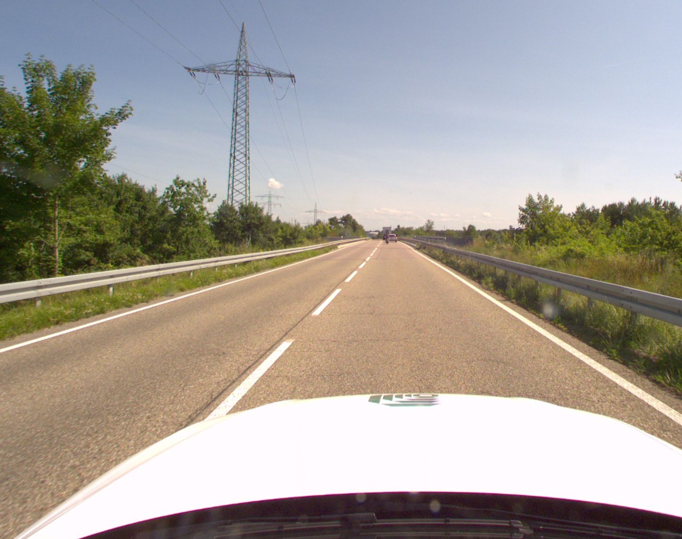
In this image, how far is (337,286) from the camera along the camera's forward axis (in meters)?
13.4

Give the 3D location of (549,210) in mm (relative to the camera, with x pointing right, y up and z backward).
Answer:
(14587, 4022, -27855)

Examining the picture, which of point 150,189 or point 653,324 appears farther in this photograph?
point 150,189

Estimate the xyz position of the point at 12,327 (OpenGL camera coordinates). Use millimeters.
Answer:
(-4947, -834, -7460)

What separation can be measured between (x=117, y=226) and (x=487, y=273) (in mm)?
19467

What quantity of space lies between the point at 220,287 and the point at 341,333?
7438 mm

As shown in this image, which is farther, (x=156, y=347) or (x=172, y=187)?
(x=172, y=187)

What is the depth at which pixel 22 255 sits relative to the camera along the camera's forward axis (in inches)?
661

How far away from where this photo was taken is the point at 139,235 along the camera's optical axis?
104 ft

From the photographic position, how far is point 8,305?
826cm

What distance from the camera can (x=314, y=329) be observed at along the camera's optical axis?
729 centimetres

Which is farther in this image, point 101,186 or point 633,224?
point 633,224

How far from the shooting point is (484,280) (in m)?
12.4

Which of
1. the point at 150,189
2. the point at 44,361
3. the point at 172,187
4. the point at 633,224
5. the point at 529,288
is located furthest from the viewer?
the point at 150,189

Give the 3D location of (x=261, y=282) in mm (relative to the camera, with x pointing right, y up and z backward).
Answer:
(-2551, -384, -15143)

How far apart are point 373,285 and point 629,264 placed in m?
7.76

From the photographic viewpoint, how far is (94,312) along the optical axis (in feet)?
30.0

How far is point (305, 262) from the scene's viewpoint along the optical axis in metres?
25.6

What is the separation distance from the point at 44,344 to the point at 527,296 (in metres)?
8.60

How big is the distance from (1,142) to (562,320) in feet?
51.7

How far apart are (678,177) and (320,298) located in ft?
40.7

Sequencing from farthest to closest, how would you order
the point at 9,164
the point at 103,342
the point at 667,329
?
the point at 9,164, the point at 103,342, the point at 667,329

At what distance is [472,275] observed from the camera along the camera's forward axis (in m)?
14.3
